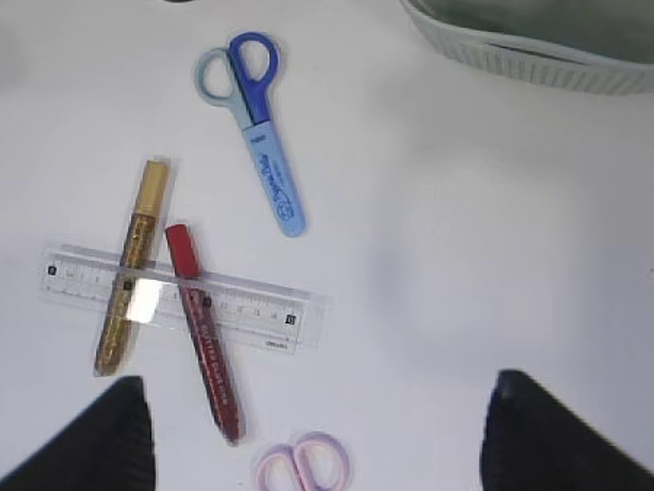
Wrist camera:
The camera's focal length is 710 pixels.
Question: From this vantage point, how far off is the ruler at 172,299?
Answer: 0.418 meters

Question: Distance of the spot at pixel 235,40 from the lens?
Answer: 0.423 meters

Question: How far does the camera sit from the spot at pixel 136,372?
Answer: 0.425 meters

